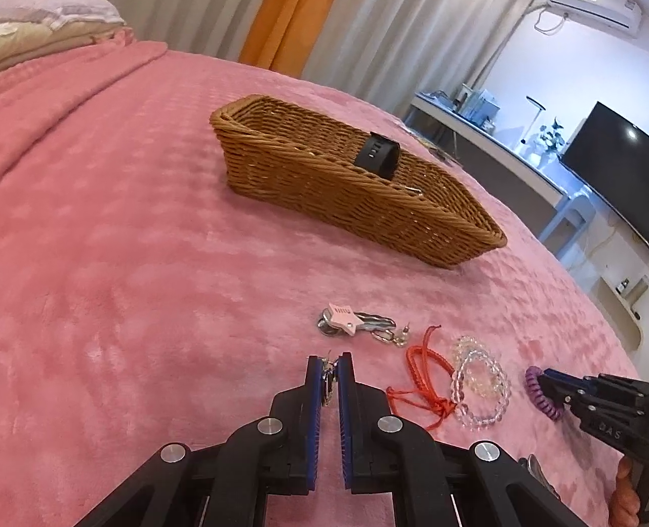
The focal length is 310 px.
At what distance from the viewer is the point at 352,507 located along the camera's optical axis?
99mm

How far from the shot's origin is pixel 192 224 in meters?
0.198

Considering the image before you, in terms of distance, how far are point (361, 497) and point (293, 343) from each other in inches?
3.34

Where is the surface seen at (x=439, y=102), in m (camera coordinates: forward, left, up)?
(1.921, -0.812, 1.173)

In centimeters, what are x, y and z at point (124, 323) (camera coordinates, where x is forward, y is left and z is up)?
(12.3, 9.4, -2.6)

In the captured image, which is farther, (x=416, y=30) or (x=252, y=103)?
(x=416, y=30)

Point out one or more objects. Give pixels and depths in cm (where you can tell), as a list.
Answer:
- wicker basket [357, 181]: 22.1 cm
- red cord [420, 378]
- pink tag [340, 317]: 17.6 cm
- black band [377, 156]
- dark TV screen [636, 181]

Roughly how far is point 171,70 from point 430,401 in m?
0.844

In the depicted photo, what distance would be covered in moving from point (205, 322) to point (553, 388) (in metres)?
0.272

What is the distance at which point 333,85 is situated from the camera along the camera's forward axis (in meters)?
1.877

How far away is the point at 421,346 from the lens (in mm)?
190

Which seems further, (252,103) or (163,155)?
(252,103)

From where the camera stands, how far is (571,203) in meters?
1.150

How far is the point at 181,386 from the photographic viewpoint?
115mm

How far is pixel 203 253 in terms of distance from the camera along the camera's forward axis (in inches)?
7.12

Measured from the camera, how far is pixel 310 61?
5.659 ft

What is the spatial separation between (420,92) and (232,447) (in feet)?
8.173

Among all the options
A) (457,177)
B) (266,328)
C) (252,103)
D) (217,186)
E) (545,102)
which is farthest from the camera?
(545,102)
